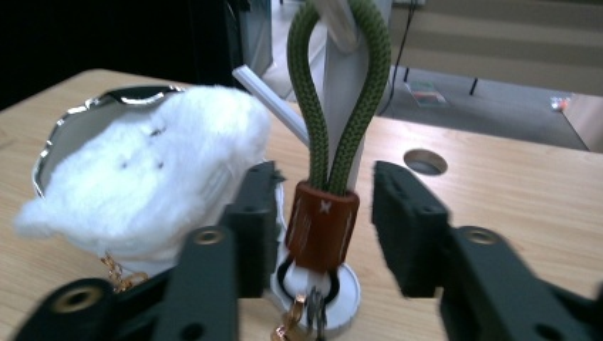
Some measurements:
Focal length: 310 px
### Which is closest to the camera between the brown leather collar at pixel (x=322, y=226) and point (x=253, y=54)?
brown leather collar at pixel (x=322, y=226)

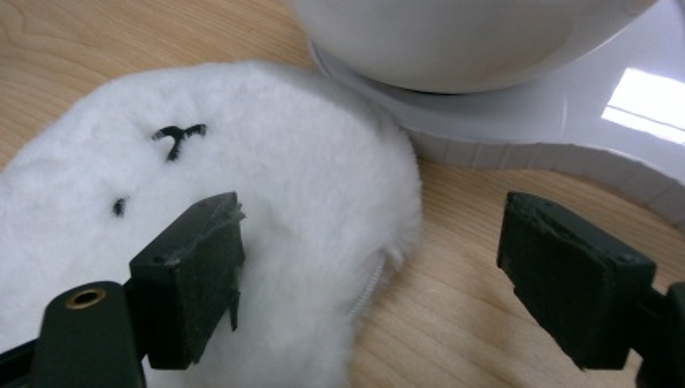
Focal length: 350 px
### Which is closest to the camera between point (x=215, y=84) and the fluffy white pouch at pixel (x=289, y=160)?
fluffy white pouch at pixel (x=289, y=160)

